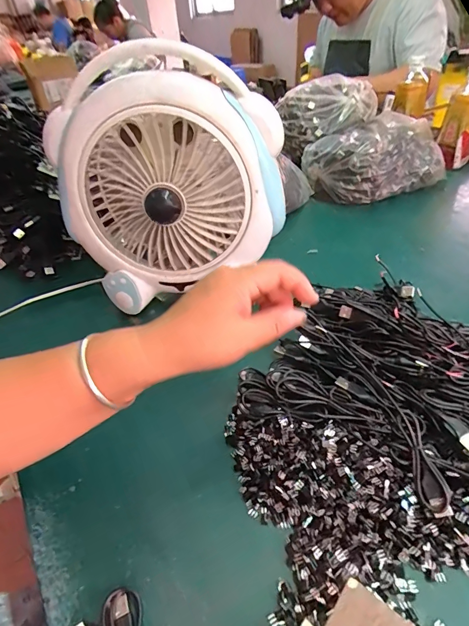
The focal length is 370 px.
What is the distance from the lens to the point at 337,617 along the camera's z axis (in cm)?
23.1

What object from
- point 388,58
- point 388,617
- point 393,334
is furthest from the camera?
point 388,58

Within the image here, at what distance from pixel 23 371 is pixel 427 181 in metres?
0.721

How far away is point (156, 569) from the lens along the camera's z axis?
0.266 meters

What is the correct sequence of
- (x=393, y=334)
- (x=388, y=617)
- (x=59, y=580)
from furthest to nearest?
(x=393, y=334)
(x=59, y=580)
(x=388, y=617)

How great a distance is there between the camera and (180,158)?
0.382 metres

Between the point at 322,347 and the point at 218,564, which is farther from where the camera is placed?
the point at 322,347

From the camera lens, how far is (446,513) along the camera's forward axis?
0.267 meters

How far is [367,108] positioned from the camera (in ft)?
2.421

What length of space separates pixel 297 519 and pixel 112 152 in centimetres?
43.9

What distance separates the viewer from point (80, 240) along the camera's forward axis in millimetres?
439

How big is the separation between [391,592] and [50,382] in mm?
270

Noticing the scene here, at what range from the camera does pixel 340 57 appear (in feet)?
3.866

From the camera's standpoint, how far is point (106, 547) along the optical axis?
28.0 cm

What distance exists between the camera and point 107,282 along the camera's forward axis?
18.27 inches

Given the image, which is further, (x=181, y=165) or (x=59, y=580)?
(x=181, y=165)

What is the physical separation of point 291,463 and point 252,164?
11.35 inches

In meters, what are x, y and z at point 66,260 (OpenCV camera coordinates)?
(-0.276, -0.086, 0.611)

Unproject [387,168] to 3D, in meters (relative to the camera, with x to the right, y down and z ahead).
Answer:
(0.265, -0.250, 0.643)

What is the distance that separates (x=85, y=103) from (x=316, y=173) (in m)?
0.430

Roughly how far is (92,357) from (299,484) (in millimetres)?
185

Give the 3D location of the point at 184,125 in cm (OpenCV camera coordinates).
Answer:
(-4.9, -18.3, 36.3)

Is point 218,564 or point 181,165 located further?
point 181,165
